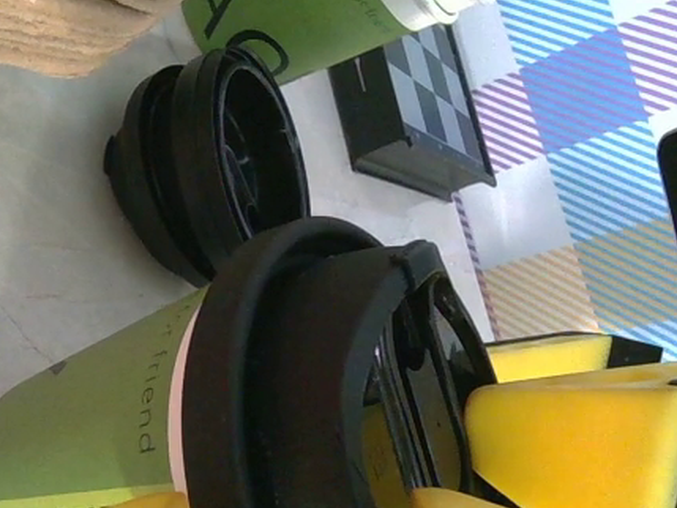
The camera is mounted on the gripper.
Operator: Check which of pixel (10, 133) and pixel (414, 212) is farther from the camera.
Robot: pixel (414, 212)
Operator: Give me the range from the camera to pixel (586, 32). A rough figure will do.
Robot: 0.60 metres
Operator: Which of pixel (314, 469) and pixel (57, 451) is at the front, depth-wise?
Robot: pixel (314, 469)
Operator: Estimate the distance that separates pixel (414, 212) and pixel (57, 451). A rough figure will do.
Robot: 0.38 metres
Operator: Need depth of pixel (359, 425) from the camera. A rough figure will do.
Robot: 0.10 metres
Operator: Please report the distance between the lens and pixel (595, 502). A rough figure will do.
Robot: 0.10 metres
